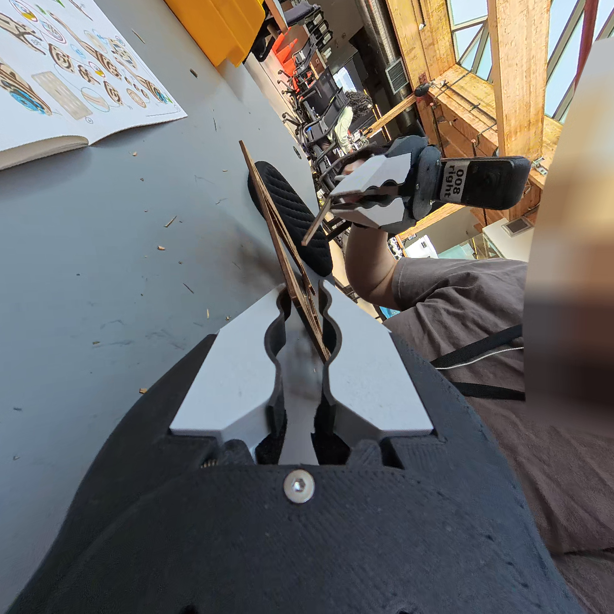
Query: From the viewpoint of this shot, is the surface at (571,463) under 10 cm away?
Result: no
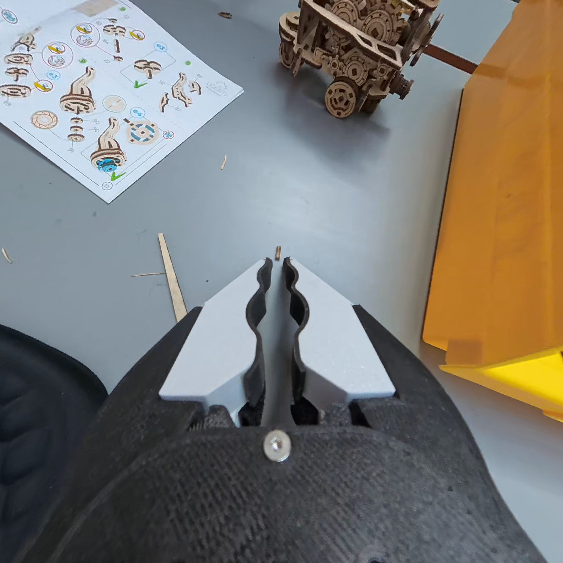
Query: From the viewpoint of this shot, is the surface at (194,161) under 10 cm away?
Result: no
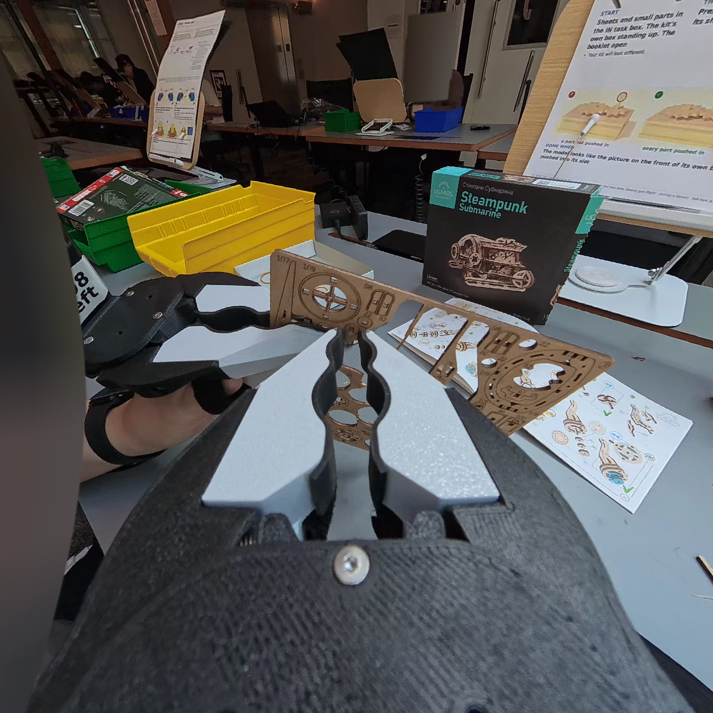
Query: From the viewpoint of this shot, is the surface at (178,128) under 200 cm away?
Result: yes
